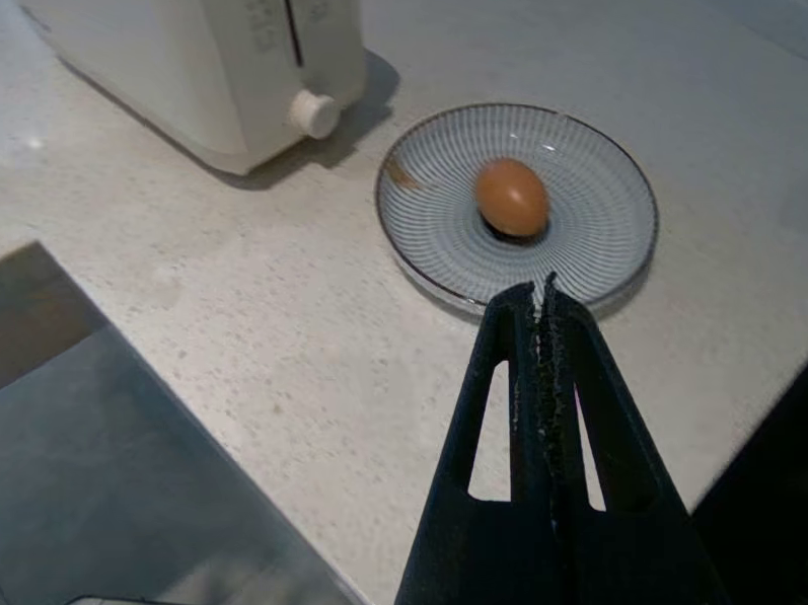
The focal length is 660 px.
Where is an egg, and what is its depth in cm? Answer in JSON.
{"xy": [512, 201], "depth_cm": 39.0}
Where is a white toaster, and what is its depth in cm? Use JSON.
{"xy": [223, 52], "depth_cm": 33.8}
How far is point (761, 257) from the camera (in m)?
0.436
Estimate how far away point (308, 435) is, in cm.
34.6
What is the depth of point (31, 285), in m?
0.373
